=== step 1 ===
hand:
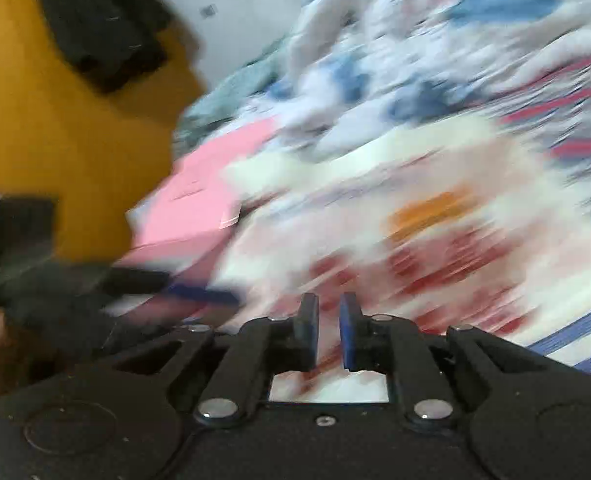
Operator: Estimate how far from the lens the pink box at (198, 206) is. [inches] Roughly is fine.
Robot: 25
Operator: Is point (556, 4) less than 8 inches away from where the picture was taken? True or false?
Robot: False.
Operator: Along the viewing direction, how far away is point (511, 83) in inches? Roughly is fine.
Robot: 20
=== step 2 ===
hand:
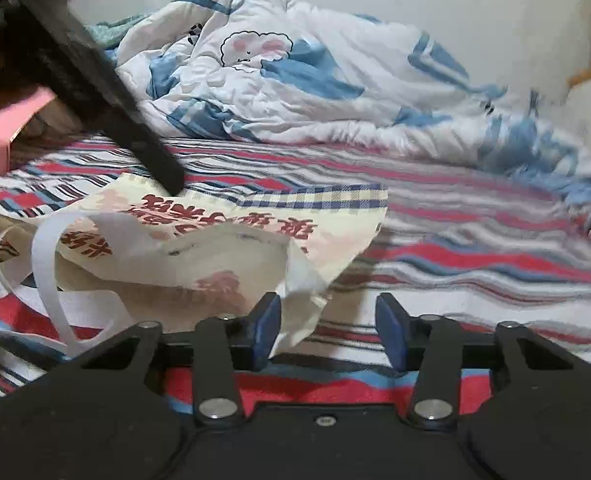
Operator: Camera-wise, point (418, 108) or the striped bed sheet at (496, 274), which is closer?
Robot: striped bed sheet at (496, 274)
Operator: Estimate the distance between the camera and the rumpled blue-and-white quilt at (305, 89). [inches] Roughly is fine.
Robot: 29
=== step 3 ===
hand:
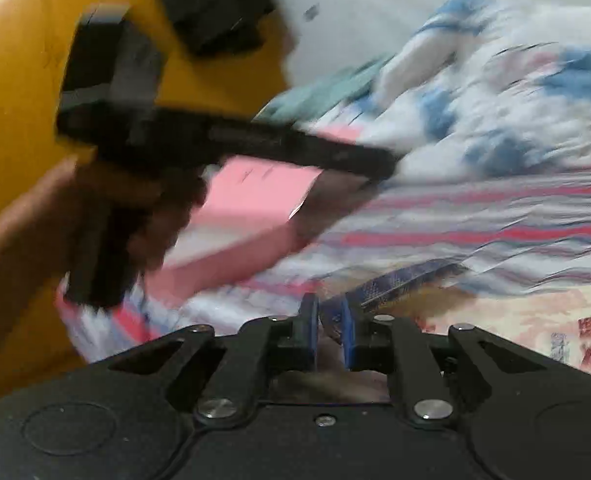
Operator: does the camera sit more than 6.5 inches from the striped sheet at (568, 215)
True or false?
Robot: True.
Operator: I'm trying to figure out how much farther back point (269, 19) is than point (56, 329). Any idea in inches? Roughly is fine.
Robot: 19
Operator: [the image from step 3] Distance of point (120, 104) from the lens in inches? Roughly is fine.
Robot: 6
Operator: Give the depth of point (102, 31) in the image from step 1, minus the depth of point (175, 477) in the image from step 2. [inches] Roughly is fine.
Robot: 44
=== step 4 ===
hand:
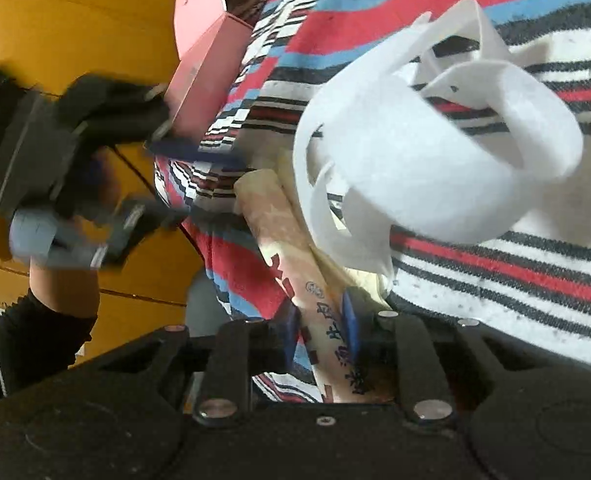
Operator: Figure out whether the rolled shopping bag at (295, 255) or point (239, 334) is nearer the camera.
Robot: point (239, 334)
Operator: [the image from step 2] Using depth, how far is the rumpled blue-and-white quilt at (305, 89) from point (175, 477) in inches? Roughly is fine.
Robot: 31
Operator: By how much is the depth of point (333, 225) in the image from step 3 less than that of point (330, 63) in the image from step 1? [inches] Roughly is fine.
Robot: 4
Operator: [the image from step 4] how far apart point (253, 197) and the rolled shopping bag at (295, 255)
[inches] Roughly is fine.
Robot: 2
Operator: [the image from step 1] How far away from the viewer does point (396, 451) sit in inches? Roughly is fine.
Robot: 2
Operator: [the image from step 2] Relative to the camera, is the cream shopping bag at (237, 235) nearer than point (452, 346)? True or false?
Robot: False.
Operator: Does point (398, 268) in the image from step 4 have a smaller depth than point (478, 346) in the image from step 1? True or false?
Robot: False.
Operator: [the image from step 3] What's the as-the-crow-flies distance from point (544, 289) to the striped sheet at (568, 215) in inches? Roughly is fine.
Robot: 7
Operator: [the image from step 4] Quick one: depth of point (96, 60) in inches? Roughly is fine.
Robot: 46
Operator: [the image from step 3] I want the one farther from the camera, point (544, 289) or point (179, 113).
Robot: point (544, 289)
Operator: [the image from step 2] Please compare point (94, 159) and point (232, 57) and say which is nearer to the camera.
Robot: point (94, 159)
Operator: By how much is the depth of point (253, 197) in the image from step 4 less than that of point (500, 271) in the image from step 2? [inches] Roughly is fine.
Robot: 3
